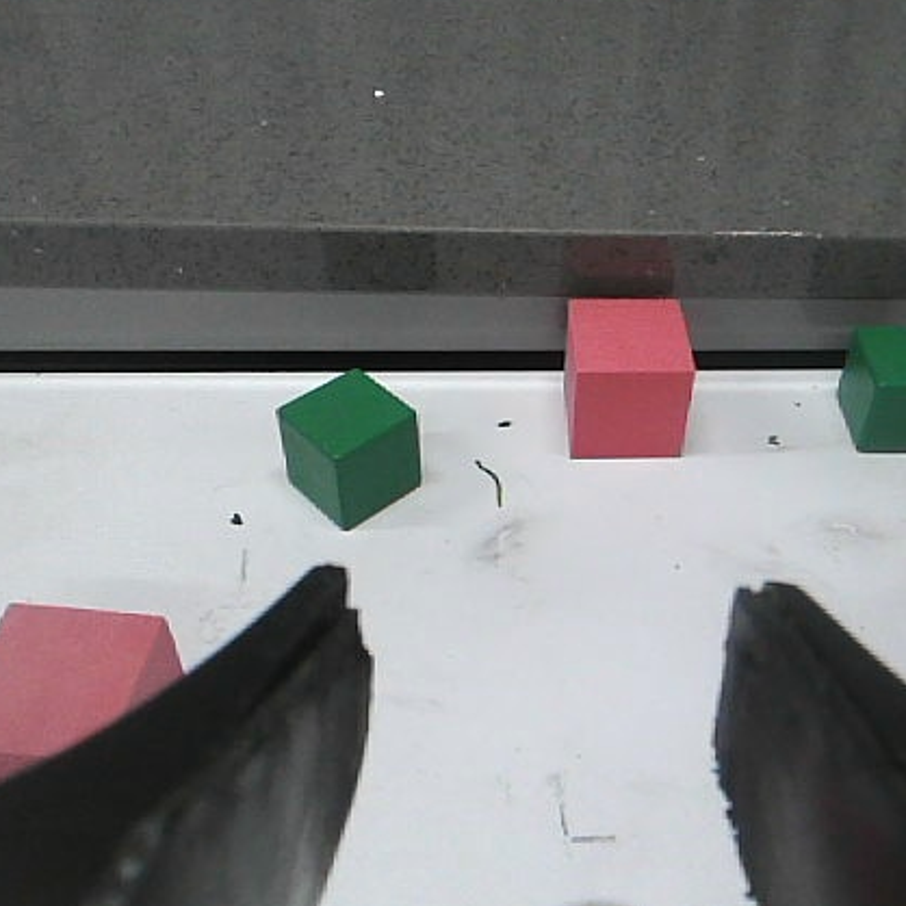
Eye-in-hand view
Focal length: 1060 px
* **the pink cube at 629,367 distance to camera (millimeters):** 514
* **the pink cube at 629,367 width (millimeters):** 61
